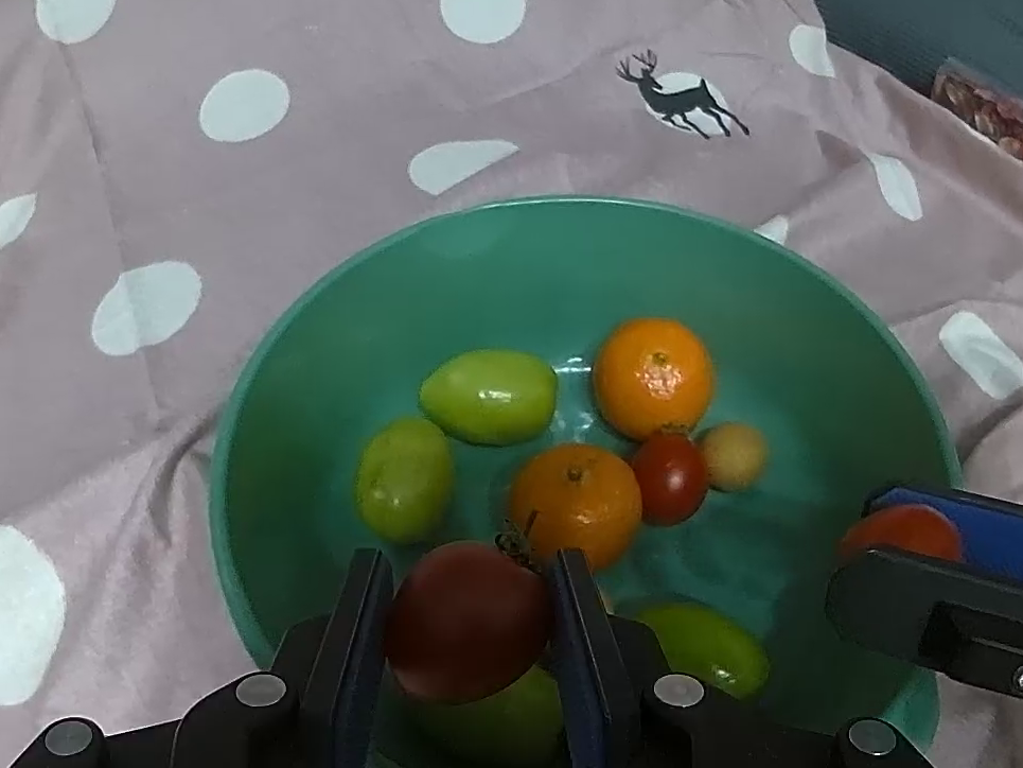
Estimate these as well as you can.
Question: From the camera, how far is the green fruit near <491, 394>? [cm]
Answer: 23.6 cm

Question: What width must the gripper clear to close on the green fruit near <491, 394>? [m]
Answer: 0.035 m

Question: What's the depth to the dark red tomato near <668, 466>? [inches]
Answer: 8.3 in

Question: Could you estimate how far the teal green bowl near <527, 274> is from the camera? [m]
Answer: 0.241 m

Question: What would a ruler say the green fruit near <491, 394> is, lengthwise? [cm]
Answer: 5.1 cm

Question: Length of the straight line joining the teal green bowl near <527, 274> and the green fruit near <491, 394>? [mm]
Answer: 47 mm

